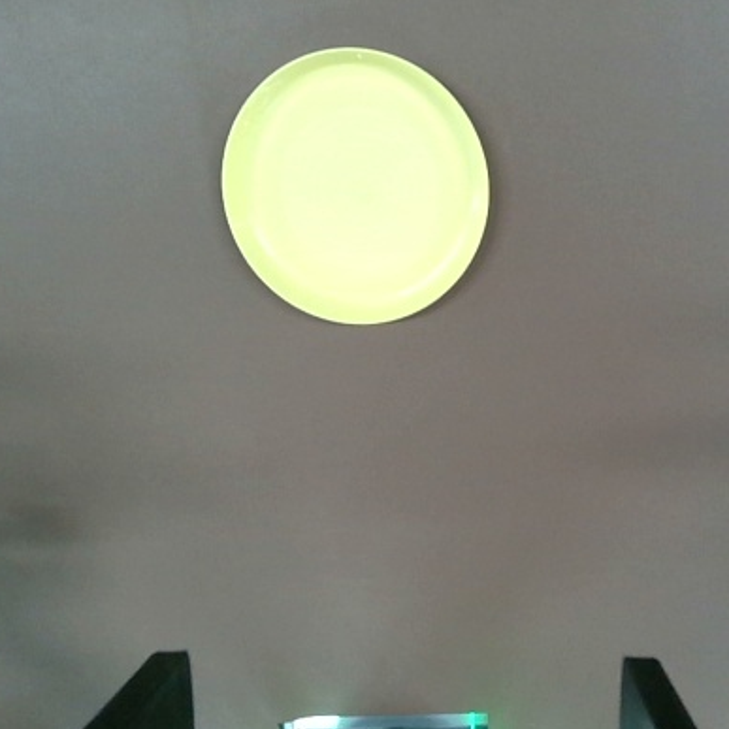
side offset from the gripper to the yellow plate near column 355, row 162 (cm; positive means right)	-6.1
fingertip plane to the yellow plate (cm)	37.2
the yellow plate above/below tool axis (wrist cam) (cm; positive means down)	-19.1
